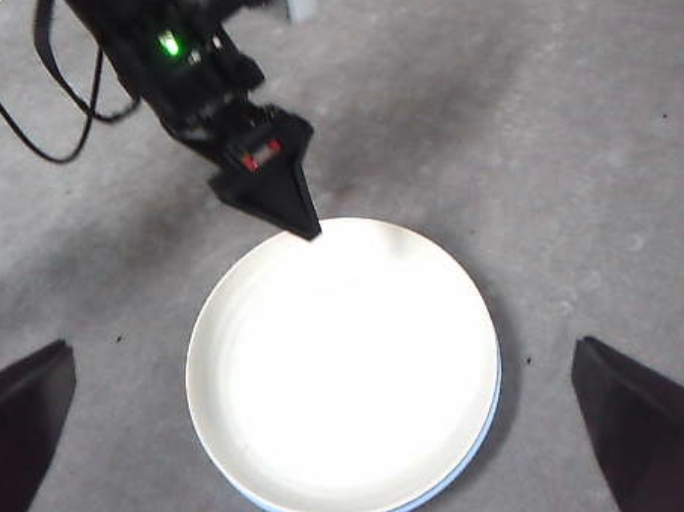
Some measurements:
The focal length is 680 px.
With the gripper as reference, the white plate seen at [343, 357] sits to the right.
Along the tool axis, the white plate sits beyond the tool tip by 11 inches.
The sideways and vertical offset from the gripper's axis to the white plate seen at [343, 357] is 1 inch to the right and 8 inches down.
